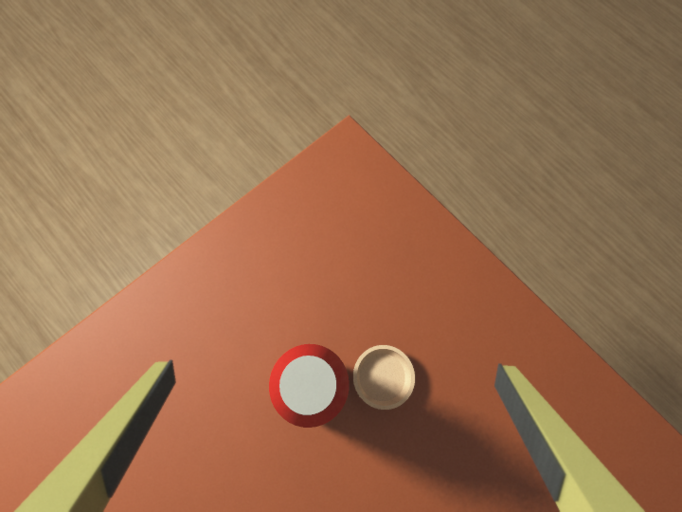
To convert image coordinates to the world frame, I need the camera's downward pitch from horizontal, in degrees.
73
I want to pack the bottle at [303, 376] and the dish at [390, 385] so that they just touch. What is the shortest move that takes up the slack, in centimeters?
1.0
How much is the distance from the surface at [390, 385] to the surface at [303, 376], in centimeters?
15.6
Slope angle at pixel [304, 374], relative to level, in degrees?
0
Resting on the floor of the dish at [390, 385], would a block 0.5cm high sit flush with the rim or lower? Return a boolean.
True
